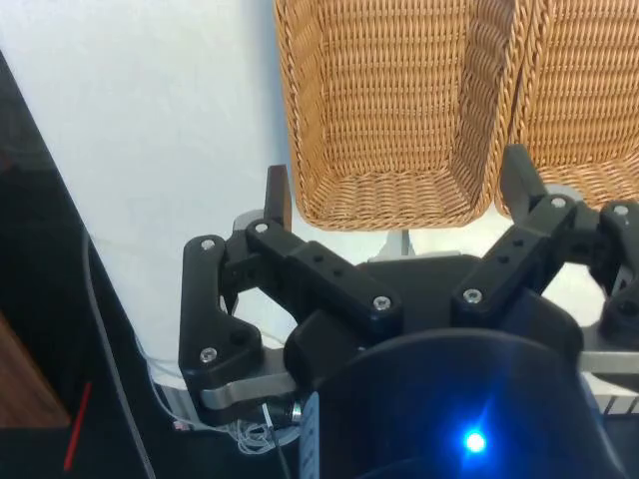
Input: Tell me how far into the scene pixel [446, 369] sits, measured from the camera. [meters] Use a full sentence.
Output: The distance between the lens and pixel [446, 369] is 0.112 m.
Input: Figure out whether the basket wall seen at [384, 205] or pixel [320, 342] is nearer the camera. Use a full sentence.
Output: Checking pixel [320, 342] against the basket wall seen at [384, 205], the one with less depth is pixel [320, 342].
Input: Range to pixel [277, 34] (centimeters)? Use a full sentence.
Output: From where the picture was taken, pixel [277, 34] is about 48.5 cm away.
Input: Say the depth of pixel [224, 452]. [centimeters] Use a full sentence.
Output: The range from the camera to pixel [224, 452] is 113.8 cm.
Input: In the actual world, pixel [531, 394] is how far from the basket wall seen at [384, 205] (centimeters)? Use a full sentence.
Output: Pixel [531, 394] and the basket wall seen at [384, 205] sit about 53.5 cm from each other.
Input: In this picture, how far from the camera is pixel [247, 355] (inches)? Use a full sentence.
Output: The camera sees pixel [247, 355] at a depth of 5.6 in.
